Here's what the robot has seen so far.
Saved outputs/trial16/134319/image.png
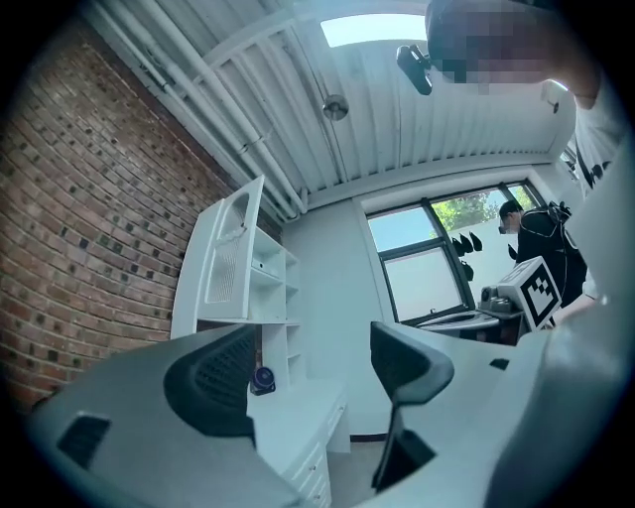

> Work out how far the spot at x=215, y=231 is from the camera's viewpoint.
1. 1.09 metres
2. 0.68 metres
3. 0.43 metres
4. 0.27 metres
2
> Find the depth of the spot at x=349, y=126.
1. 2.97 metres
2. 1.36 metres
2
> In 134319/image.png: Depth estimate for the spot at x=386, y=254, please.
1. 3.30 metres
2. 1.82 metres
2
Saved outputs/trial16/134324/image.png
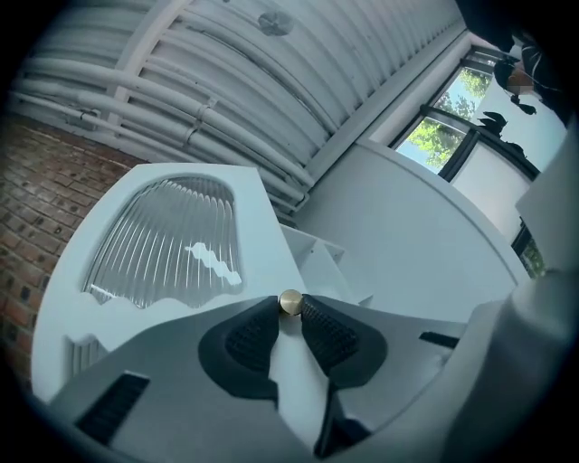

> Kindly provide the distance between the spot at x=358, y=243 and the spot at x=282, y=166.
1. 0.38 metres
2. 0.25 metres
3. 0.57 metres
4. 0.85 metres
4
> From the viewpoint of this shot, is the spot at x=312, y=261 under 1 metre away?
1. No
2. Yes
2
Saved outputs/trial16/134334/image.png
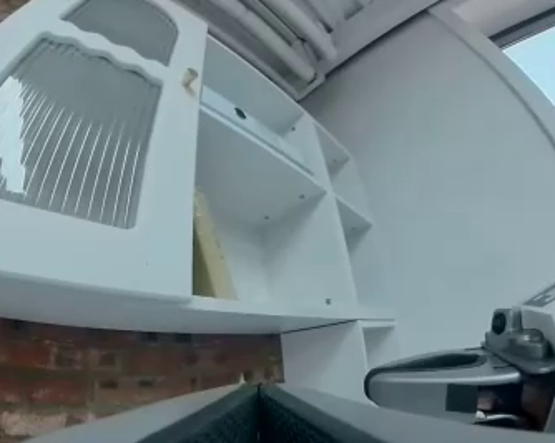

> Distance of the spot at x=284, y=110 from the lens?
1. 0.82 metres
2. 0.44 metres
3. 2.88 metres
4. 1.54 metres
1
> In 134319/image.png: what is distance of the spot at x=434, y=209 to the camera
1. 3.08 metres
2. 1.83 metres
2
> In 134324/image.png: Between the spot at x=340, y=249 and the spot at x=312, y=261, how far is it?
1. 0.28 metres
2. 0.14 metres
1
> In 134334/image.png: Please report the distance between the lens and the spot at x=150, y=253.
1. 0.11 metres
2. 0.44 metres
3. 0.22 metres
3
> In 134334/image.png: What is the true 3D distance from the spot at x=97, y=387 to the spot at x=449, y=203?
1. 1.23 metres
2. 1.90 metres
1
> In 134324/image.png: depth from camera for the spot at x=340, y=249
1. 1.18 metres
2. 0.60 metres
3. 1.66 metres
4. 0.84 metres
4
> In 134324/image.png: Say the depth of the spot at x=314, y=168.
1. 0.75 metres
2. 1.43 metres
2
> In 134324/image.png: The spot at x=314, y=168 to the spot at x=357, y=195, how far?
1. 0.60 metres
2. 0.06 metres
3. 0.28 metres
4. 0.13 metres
1
